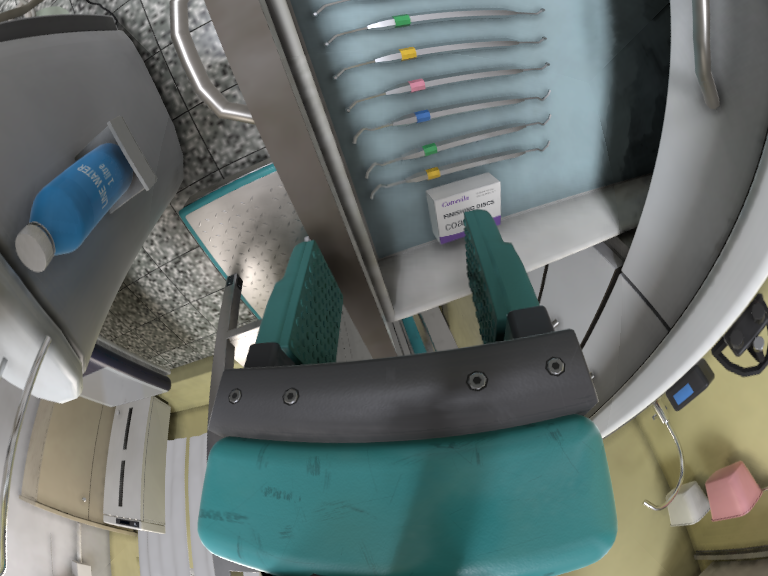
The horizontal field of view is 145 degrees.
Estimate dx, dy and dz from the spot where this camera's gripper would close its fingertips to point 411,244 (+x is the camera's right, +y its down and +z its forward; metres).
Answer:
(0.020, -0.027, 0.141)

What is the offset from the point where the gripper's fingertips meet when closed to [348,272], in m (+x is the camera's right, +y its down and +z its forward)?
(-0.025, 0.004, 0.033)

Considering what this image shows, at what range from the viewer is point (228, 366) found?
62.5 cm

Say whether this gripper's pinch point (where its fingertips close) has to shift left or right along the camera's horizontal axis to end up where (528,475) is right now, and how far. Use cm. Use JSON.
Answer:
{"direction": "right", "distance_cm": 2.1}

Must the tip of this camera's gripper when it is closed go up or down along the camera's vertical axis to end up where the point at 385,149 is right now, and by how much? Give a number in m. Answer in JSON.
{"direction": "up", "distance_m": 0.088}

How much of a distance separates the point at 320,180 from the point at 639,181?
392mm

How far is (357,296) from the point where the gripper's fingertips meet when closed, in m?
0.054

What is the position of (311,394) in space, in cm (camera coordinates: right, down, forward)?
(-1.7, 2.5, 6.7)

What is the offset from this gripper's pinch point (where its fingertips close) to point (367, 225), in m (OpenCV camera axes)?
(-0.019, -0.039, 0.116)

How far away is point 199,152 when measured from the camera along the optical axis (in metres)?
0.687

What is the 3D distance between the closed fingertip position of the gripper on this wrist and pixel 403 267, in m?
0.134

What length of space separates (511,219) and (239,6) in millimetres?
275

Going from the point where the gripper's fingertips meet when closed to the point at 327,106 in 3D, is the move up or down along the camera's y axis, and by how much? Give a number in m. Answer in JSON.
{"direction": "up", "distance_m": 0.107}

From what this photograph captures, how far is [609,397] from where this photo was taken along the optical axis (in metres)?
0.294

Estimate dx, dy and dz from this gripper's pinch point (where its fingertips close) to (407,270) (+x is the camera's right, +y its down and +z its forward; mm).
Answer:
(15, -2, 129)

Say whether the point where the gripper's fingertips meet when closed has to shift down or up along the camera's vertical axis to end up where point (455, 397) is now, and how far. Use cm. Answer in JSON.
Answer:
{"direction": "down", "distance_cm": 3.5}

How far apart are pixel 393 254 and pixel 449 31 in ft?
0.634

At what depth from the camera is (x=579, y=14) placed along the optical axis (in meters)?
0.138

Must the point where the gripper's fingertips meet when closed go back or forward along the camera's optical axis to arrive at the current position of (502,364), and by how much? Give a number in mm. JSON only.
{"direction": "back", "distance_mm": 70}

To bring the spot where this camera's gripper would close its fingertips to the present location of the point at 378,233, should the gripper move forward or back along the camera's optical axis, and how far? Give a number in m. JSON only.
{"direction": "forward", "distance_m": 0.124}
